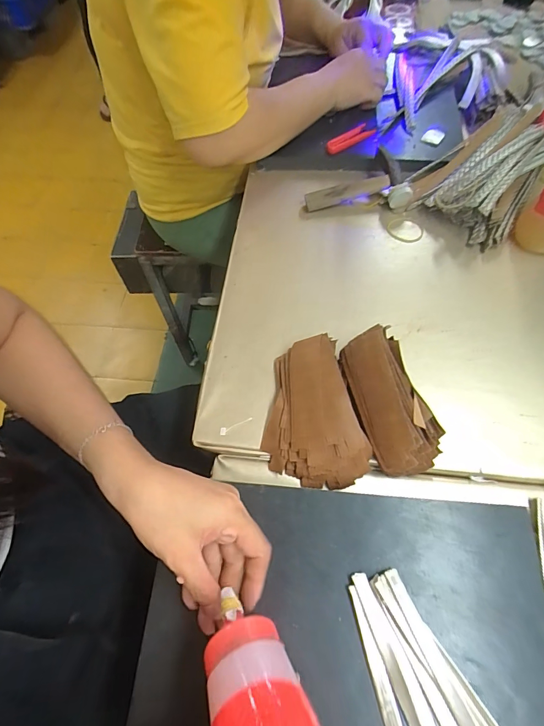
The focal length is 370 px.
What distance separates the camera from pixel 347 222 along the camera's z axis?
19.59 inches

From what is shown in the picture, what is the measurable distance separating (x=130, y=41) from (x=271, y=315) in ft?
1.274

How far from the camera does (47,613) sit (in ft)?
1.068

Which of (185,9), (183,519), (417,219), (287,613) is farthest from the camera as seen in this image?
(417,219)

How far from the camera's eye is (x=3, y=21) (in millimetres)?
1883

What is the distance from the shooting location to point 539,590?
0.281 meters

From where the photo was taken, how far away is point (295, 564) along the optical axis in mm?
298

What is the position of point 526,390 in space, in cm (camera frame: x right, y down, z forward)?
(25.9, 2.8, 37.7)

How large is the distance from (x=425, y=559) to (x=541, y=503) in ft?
0.424

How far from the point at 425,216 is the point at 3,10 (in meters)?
2.552

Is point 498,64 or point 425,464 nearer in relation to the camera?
point 425,464

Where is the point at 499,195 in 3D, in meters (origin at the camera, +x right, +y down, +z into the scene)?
(0.280, -0.207, 0.455)

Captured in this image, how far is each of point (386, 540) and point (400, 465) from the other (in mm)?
63

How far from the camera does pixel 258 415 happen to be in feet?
1.217

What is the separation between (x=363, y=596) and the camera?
10.95 inches

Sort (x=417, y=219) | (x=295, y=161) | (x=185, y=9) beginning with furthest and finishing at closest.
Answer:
1. (x=295, y=161)
2. (x=417, y=219)
3. (x=185, y=9)

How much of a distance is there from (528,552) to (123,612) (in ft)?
1.202

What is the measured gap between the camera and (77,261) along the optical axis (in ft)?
5.014

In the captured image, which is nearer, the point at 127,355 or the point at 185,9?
the point at 185,9

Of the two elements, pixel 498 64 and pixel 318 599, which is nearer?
pixel 318 599

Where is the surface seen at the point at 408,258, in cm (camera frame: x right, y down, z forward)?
(17.1, -13.2, 46.4)

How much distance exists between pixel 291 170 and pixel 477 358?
382 millimetres

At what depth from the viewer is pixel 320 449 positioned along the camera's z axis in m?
0.329
